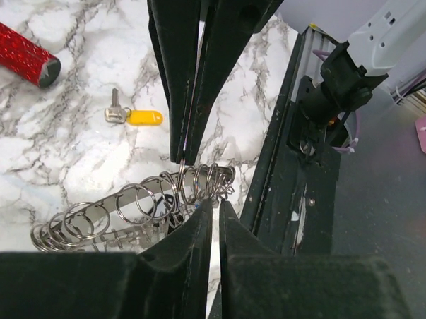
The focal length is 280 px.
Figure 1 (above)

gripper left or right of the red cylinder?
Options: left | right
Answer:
right
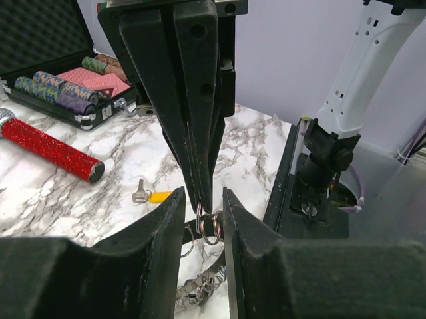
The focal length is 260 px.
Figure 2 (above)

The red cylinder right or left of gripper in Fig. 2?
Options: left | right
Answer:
left
